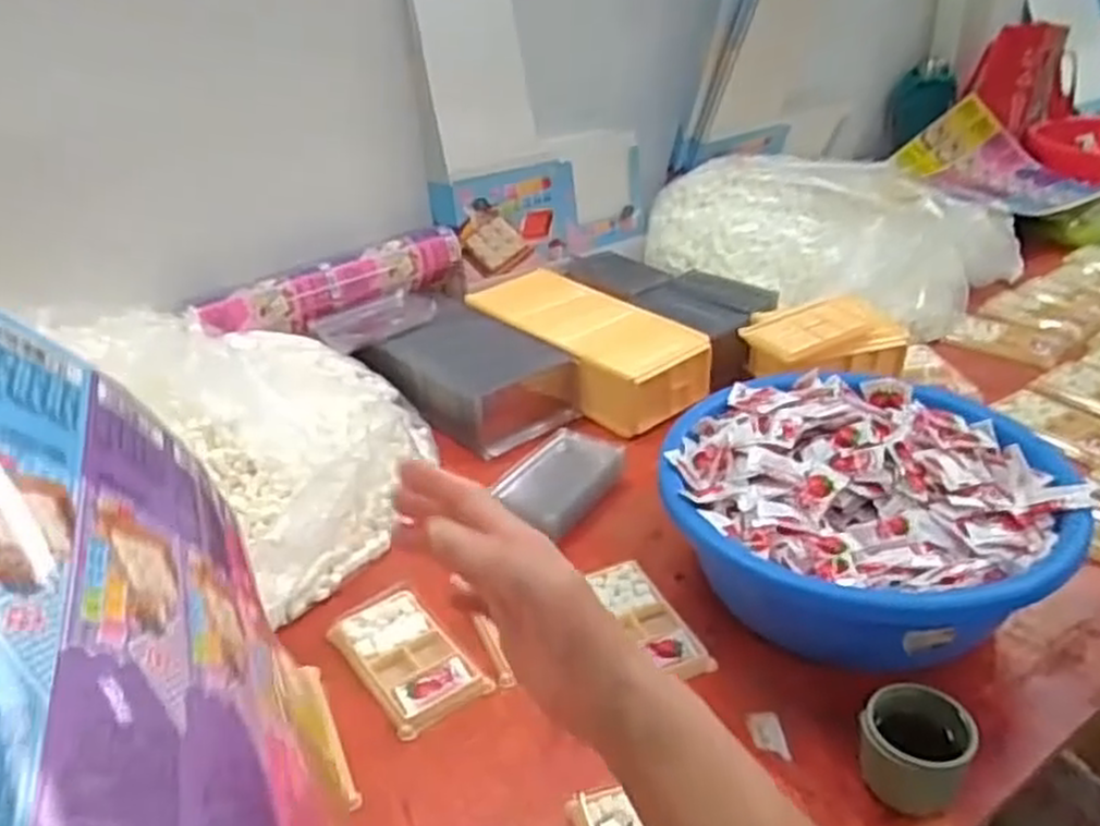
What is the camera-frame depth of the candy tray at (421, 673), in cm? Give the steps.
Opposite edges: (369, 602), (449, 713)
Physical span across the view ≈ 11.1 cm
Apparent span = √((449 - 369)² + (713 - 602)²) = 137 px
Focal length ≈ 870 px
Distance from the camera = focal length × physical span / apparent span = 870 × 11.1 / 137 = 70.5 cm
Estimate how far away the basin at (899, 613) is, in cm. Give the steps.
Opposite edges: (674, 525), (1093, 519)
Physical span across the view ≈ 35.5 cm
Apparent span = √((1093 - 674)² + (525 - 519)²) = 419 px
Distance from the camera = focal length × physical span / apparent span = 870 × 35.5 / 419 = 73.7 cm
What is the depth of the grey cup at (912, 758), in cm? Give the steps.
Opposite edges: (918, 683), (918, 817)
Physical span across the view ≈ 9.0 cm
Apparent span = 817 - 683 = 134 px
Distance from the camera = focal length × physical span / apparent span = 870 × 9.0 / 134 = 58.4 cm
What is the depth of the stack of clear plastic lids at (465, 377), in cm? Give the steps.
Opposite edges: (354, 353), (578, 412)
Physical span across the view ≈ 27.8 cm
Apparent span = √((578 - 354)² + (412 - 353)²) = 232 px
Distance from the camera = focal length × physical span / apparent span = 870 × 27.8 / 232 = 104.2 cm
